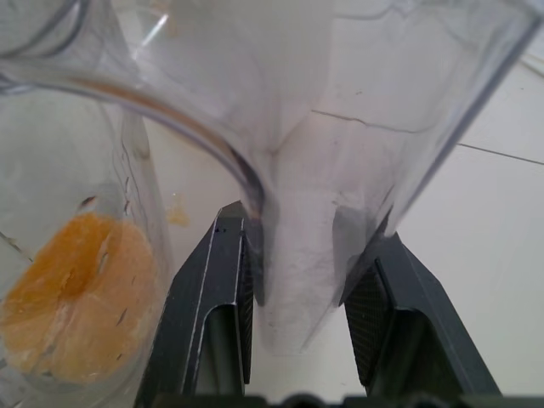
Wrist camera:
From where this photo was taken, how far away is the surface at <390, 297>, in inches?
2.5 inches
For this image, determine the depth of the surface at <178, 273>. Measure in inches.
2.6 inches
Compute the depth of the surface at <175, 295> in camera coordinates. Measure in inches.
2.4 inches
